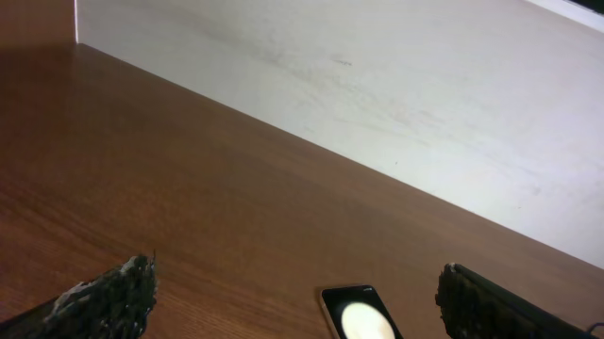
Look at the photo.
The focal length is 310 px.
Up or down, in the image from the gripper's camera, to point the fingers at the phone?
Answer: Down.
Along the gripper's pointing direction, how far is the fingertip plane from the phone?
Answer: 13.7 cm.
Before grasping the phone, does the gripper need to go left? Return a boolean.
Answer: False
